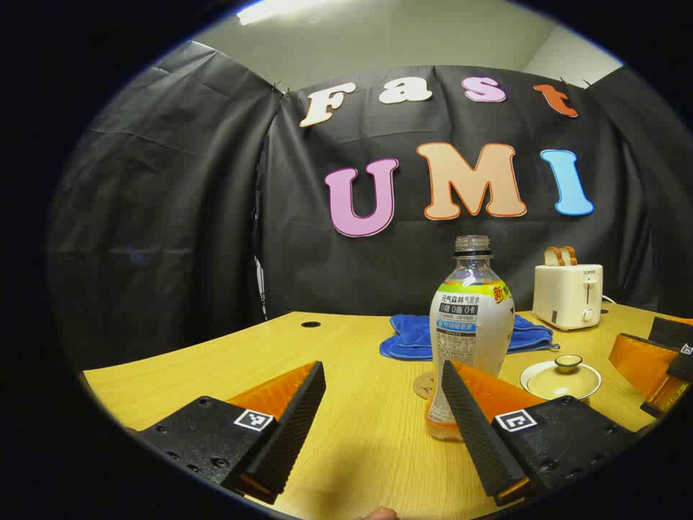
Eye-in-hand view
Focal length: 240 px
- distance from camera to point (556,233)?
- 50.7 cm
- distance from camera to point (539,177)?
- 52.8 cm
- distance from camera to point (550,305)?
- 35.7 cm
